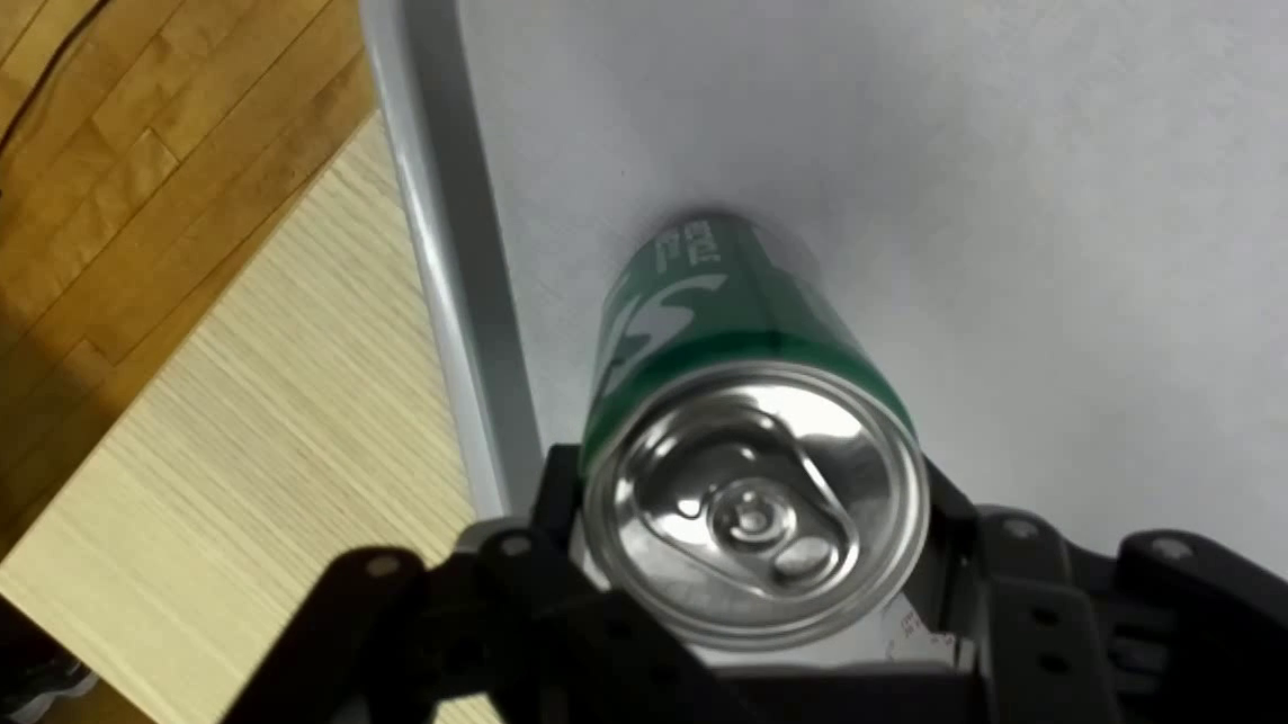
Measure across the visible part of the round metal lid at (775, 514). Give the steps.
Actual span ~ 5.2 cm
Opposite edges: (642, 413), (887, 599)
Span in the image = sqrt((887 - 642)**2 + (599 - 413)**2) = 308 px
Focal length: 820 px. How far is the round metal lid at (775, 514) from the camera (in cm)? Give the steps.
Depth = focal length * actual span / span in the image = 820 * 5.2 / 308 = 13.8 cm
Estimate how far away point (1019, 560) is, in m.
0.114
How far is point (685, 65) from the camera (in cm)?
20.5
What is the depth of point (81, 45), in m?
1.042
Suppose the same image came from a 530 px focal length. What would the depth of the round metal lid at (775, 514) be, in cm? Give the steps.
Depth = focal length * actual span / span in the image = 530 * 5.2 / 308 = 8.9 cm
